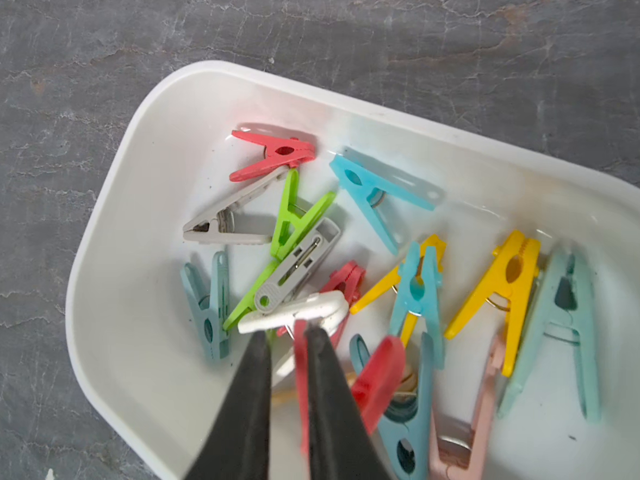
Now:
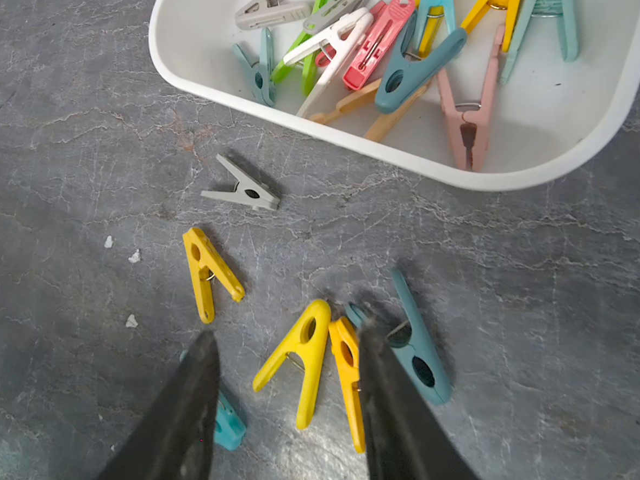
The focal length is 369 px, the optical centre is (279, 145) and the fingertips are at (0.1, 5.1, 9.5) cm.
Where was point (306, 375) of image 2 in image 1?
out of view
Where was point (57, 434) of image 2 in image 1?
out of view
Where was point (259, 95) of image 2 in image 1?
[208, 351]
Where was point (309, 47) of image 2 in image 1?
[264, 329]
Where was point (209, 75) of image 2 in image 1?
[153, 304]
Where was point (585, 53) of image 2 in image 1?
[608, 410]
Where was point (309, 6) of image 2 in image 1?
[266, 238]
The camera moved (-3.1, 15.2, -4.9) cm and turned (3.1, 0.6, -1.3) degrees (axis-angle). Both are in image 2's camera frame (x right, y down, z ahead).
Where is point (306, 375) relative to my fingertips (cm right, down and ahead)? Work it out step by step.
Same point in image 1: out of view, so can't triangulate
Depth ≈ 19.4 cm
Right of the camera ≈ 1.4 cm
Down from the camera ≈ 11.3 cm
From the fingertips = (right, down, depth) - fingertips = (1.4, 11.3, 19.4) - (0.1, 5.1, 9.5) = (1.3, 6.2, 9.9) cm
Between the fingers? no
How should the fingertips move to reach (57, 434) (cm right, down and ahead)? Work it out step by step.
Same point in image 1: out of view, so can't triangulate
Depth ≈ 26.1 cm
Right of the camera ≈ -15.8 cm
Down from the camera ≈ 19.2 cm
From the fingertips = (right, down, depth) - fingertips = (-15.8, 19.2, 26.1) - (0.1, 5.1, 9.5) = (-15.9, 14.1, 16.6) cm
Between the fingers? no
